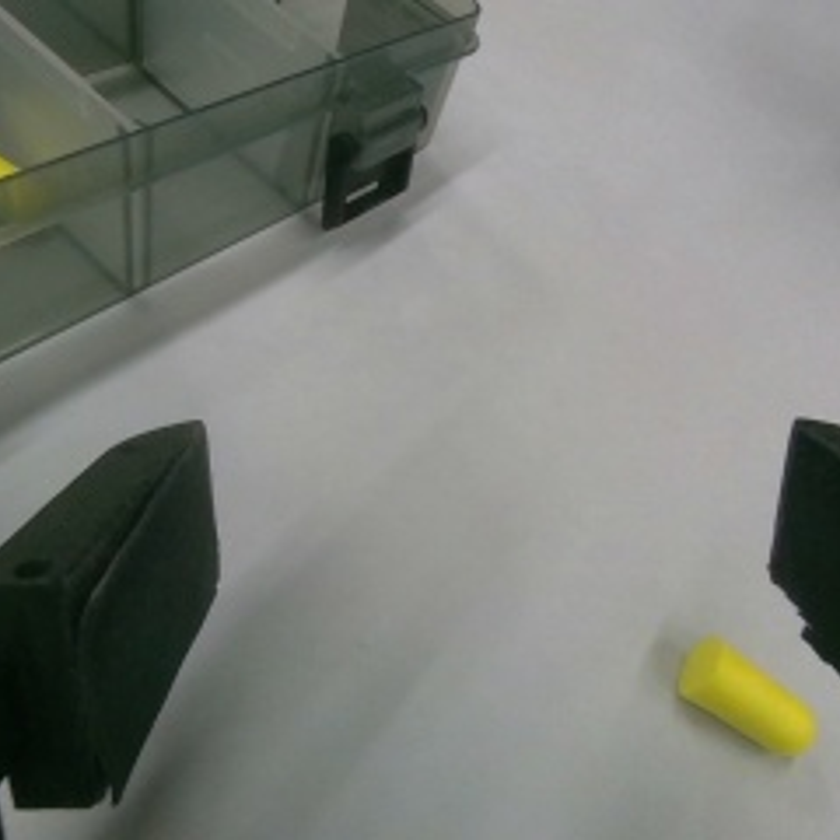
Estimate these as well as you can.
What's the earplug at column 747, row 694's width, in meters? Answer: Something like 0.012 meters.
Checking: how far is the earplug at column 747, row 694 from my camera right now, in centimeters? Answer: I'd say 13.4 centimeters.
